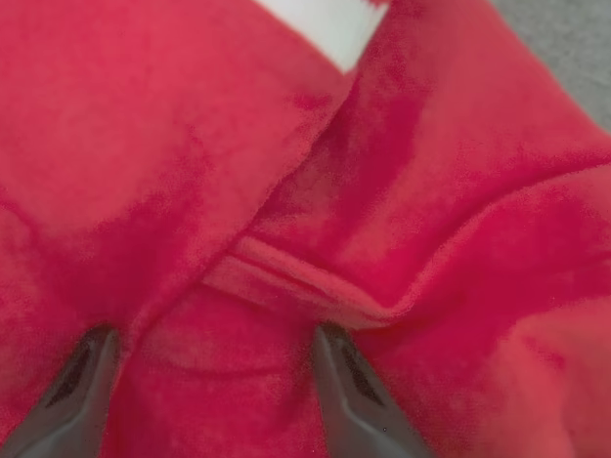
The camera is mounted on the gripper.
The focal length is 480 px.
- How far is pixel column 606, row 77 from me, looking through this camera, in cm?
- about 15.3 cm
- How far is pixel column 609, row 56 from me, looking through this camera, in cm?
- about 15.6 cm
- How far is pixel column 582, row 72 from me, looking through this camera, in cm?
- about 15.3 cm
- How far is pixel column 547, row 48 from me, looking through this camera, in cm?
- about 15.3 cm
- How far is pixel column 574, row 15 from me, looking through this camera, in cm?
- about 15.8 cm
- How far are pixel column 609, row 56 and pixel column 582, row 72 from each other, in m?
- about 0.011 m
